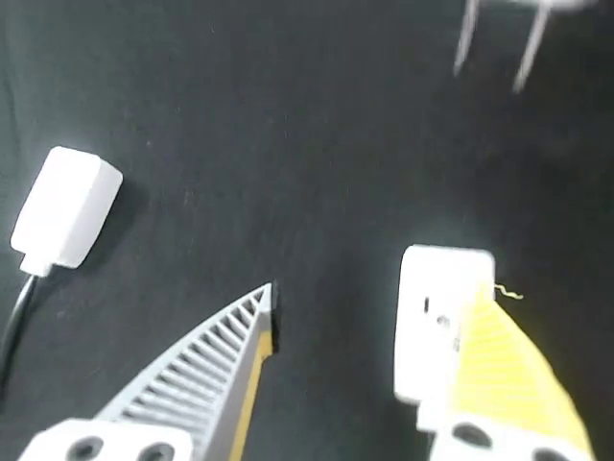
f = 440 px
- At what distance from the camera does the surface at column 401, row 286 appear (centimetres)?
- 15.7 centimetres
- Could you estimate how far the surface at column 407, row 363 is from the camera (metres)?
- 0.148 metres
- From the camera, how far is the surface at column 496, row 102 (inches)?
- 7.7 inches
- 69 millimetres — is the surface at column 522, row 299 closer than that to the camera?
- no
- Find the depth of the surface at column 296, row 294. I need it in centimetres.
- 17.9 centimetres
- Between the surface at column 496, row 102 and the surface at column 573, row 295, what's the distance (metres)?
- 0.089 metres
